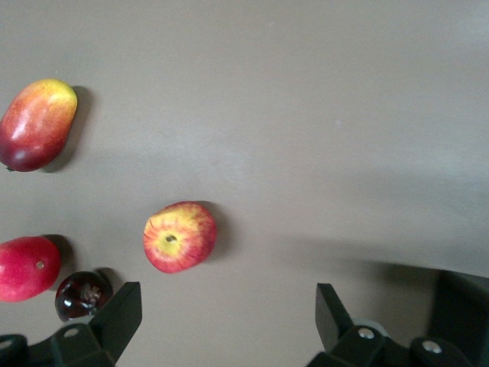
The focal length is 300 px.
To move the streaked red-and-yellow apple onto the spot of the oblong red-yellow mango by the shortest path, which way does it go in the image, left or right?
left

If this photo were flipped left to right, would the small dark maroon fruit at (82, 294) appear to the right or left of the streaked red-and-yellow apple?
right

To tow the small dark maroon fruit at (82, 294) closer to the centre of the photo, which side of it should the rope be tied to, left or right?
right

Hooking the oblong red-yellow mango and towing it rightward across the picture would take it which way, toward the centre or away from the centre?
toward the centre

